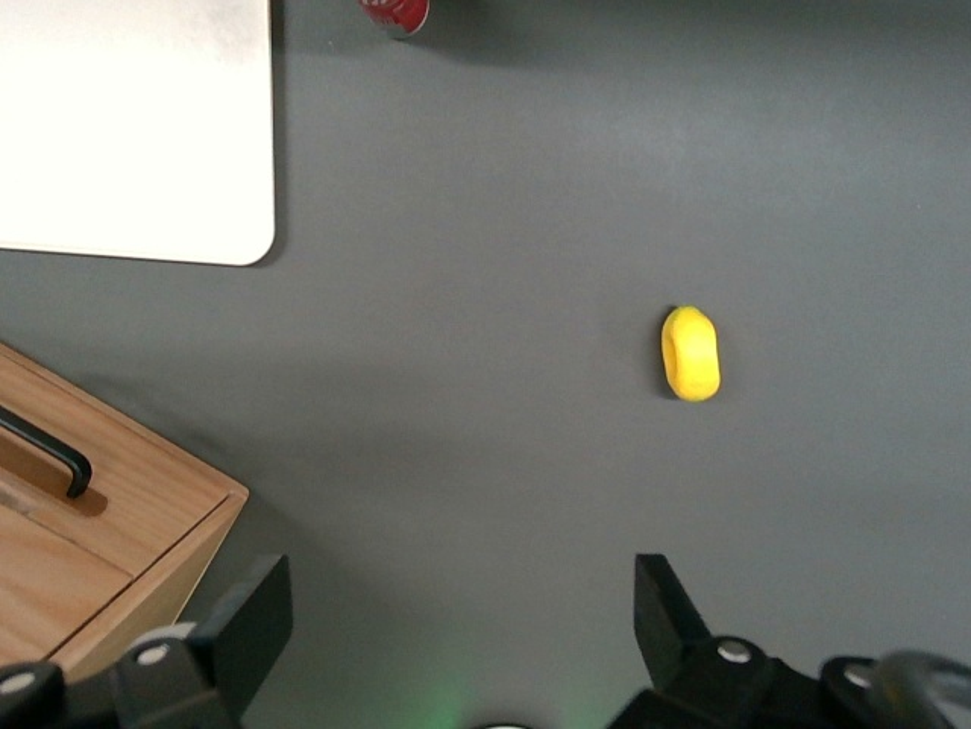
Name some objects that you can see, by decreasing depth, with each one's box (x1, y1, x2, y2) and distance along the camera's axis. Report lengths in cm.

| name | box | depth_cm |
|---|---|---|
| white board | [0, 0, 275, 266] | 50.5 |
| yellow toy | [661, 305, 721, 402] | 49.1 |
| wooden box | [0, 345, 247, 680] | 40.0 |

